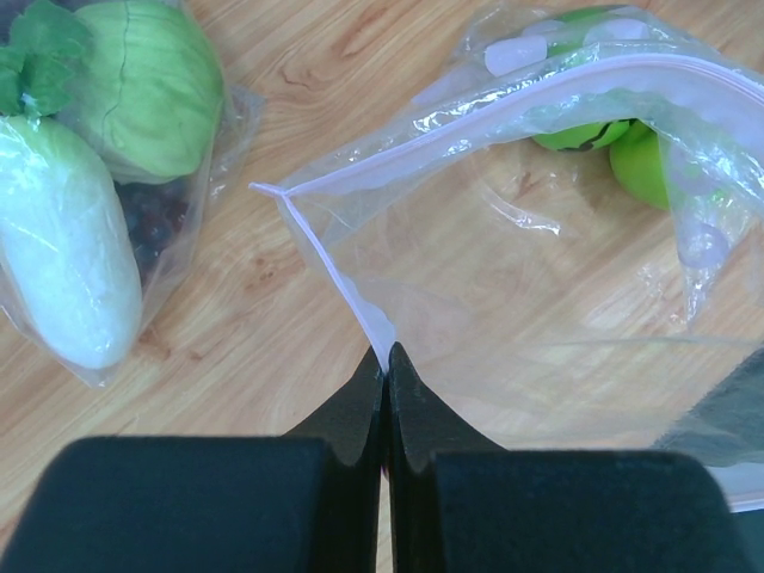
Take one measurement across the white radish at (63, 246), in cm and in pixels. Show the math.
Real size ≈ 12.4 cm
Endpoints: (30, 120), (96, 369)
Size in pixels = √((96 - 30)² + (369 - 120)²) = 258 px
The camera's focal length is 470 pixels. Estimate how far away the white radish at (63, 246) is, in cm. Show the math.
Depth = focal length × real size / size in pixels = 470 × 12.4 / 258 = 22.6 cm
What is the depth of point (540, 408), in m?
0.329
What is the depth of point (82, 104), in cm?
22.1
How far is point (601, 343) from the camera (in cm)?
33.2
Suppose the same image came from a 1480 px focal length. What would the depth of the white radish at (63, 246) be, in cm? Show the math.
Depth = focal length × real size / size in pixels = 1480 × 12.4 / 258 = 71.1 cm
